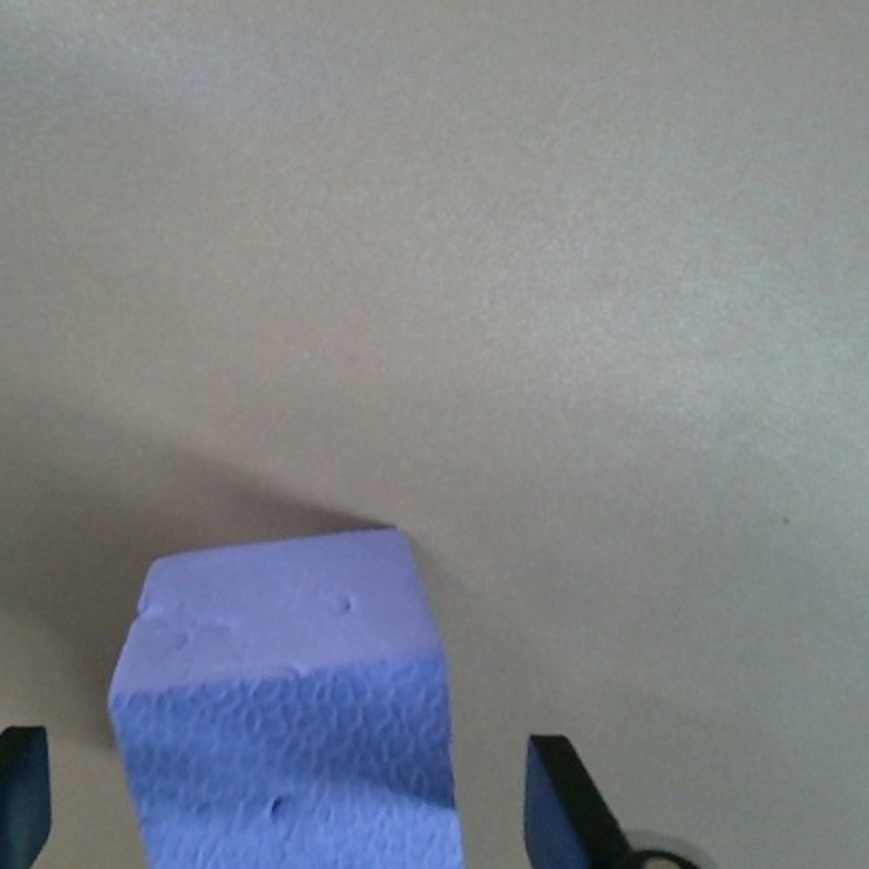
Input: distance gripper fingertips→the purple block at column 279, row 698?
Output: 38 mm.
